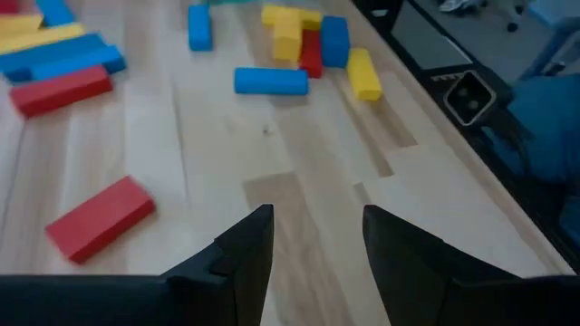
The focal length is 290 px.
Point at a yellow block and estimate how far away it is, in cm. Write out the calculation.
Pixel: (363, 77)
Opposite edges: (350, 79), (374, 70)
Apparent size = sqrt((374 - 350)^2 + (79 - 70)^2) = 26 px
Actual size ≈ 2.9 cm
Depth = focal length * actual size / apparent size = 290 * 2.9 / 26 = 32.3 cm
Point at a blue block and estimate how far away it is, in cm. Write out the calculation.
Pixel: (256, 81)
Opposite edges: (235, 80), (307, 82)
Apparent size = sqrt((307 - 235)^2 + (82 - 80)^2) = 72 px
Actual size ≈ 7.3 cm
Depth = focal length * actual size / apparent size = 290 * 7.3 / 72 = 29.4 cm
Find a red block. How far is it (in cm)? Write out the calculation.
Pixel: (91, 225)
Opposite edges: (88, 200), (114, 238)
Apparent size = sqrt((114 - 88)^2 + (238 - 200)^2) = 46 px
Actual size ≈ 3.2 cm
Depth = focal length * actual size / apparent size = 290 * 3.2 / 46 = 20.2 cm
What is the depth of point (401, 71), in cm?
35.6
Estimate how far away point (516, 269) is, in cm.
22.5
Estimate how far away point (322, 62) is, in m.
0.338
